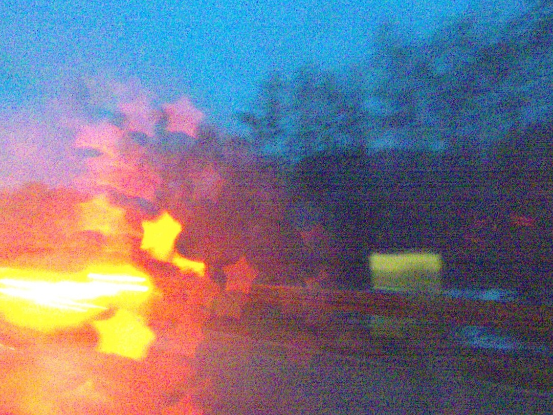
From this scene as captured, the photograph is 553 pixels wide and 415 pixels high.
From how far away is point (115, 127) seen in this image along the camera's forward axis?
5070cm

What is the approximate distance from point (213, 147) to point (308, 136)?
1136 cm

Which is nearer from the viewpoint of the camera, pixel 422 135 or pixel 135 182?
pixel 422 135

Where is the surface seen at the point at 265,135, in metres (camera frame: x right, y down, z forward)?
(-0.67, -4.79, 35.53)

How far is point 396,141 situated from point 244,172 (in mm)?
11783

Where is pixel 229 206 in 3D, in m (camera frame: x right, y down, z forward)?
(-3.49, -0.02, 39.36)

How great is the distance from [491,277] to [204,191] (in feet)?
82.2

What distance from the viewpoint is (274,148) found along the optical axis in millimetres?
38655

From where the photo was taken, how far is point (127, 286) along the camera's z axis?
22.2ft

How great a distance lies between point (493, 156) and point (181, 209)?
25.0 metres

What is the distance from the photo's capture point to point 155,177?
183ft

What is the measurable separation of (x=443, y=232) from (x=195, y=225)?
19.6m

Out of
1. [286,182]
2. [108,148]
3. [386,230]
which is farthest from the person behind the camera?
[108,148]

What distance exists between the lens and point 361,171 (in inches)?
1621

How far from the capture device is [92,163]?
166ft

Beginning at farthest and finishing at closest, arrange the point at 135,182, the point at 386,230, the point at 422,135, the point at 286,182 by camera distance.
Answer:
the point at 135,182 → the point at 286,182 → the point at 386,230 → the point at 422,135

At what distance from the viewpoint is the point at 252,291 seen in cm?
864

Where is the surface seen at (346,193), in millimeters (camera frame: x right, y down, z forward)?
(5602, -1095, 40562)

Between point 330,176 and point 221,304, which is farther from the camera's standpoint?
point 330,176

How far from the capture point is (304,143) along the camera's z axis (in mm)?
37498

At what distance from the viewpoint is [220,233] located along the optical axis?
4717cm

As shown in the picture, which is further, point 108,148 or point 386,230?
point 108,148

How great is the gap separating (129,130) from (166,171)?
5314 mm
